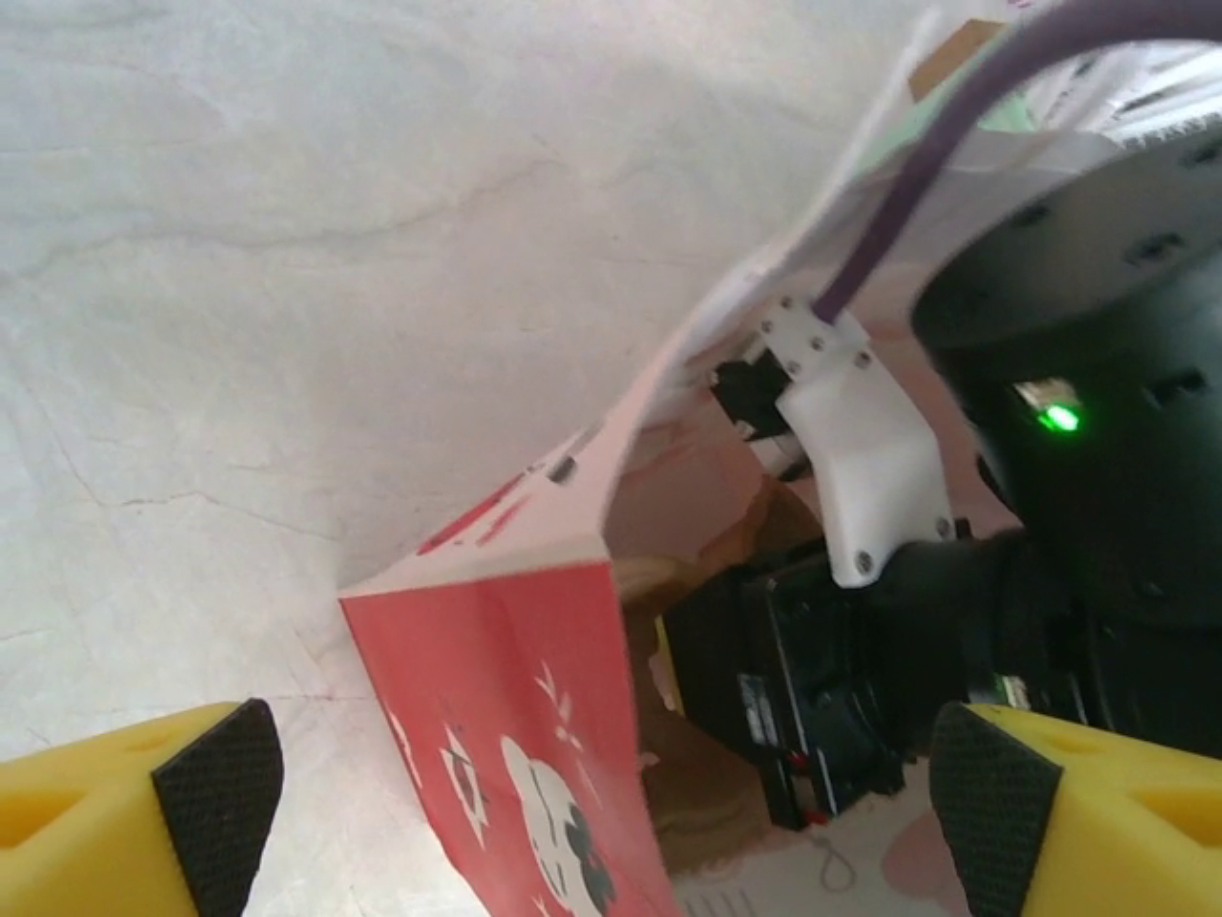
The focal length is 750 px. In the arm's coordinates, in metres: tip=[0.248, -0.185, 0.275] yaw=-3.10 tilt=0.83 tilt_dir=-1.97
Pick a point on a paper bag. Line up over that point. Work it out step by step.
Paper bag: pixel (634, 488)
Spot straight below the gripper: (563, 736)
Offset right in the picture ≈ 0.128 m
Offset up in the picture ≈ 0.099 m
Picture right, in the arm's axes = (cos(yaw), sin(yaw)) = (cos(-3.10), sin(-3.10)) = (-0.999, -0.042)
Picture up, in the arm's axes = (-sin(yaw), cos(yaw)) = (0.042, -0.999)
Move = offset right * picture right + offset up * picture up = 0.128 * (-0.999, -0.042) + 0.099 * (0.042, -0.999) = (-0.124, -0.104) m
New position = tip + move = (0.248, -0.185) + (-0.124, -0.104) = (0.124, -0.289) m
Distance to move = sqrt((-0.124)^2 + (-0.104)^2) = 0.162 m
Already lined up (within 0.02 m)? 0.162 >= 0.02, so no
